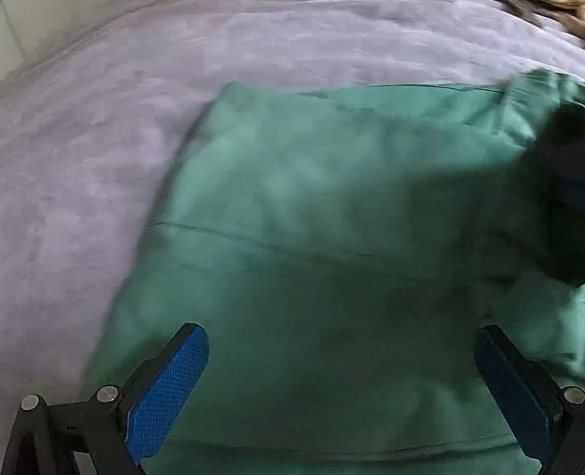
distance between the surface at (225, 7) and the green shirt near (315, 211) (centimeters):
35
the surface at (165, 17) depth value (centimeters):
35
the lavender bedspread near (77, 128) depth (centimeters):
23
z offset the surface at (225, 7) from the green shirt near (315, 211) (centimeters):
18
the surface at (324, 301)/the surface at (259, 453) closer to camera:
surface at (259, 453)
dist the surface at (67, 209) to the lavender bedspread near (77, 128) (centimeters):
10
which nearer the surface at (173, 308) or the surface at (67, 209):
surface at (173, 308)
